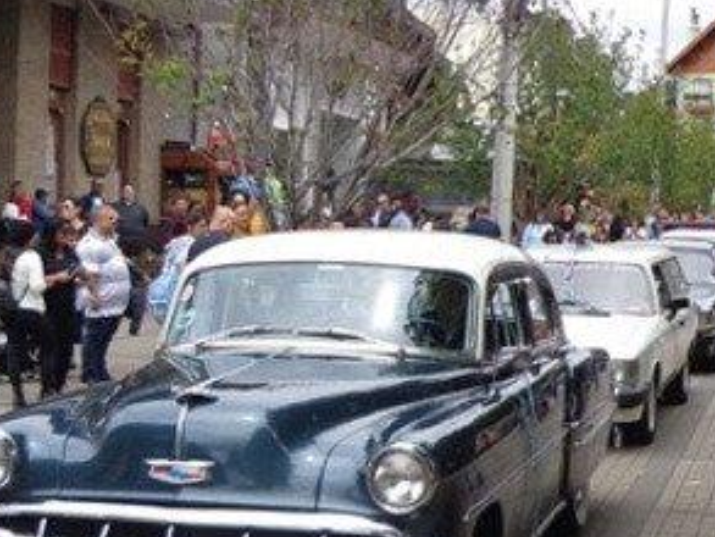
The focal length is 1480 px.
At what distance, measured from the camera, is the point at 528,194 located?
35143mm

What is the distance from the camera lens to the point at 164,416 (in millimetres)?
5485

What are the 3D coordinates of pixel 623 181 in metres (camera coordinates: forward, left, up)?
(41.06, -7.41, 2.42)

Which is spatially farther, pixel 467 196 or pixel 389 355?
pixel 467 196

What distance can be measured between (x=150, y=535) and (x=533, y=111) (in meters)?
21.5

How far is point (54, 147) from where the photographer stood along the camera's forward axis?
2559 centimetres

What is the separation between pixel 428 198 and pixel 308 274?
40.7 m

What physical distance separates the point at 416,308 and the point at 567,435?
1.46m

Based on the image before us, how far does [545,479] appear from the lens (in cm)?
713

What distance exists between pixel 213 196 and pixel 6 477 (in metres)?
25.5

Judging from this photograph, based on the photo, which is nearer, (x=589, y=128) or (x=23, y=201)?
(x=23, y=201)

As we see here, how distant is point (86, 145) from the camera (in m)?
26.5

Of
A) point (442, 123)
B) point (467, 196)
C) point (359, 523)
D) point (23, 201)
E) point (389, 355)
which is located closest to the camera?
point (359, 523)

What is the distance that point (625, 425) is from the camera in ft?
38.9

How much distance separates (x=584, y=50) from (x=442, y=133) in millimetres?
17011

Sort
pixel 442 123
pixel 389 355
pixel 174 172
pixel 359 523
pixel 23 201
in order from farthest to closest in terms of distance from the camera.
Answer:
pixel 174 172 → pixel 23 201 → pixel 442 123 → pixel 389 355 → pixel 359 523

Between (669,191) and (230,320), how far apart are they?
135ft

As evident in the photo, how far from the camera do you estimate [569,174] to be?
3484cm

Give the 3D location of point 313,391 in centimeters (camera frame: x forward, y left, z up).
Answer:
(579, 17, -48)

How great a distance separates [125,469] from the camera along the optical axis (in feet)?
17.7

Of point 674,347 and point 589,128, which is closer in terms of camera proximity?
point 674,347

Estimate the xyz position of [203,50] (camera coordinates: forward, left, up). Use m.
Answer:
(17.16, 1.79, 2.55)

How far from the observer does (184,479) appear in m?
5.30
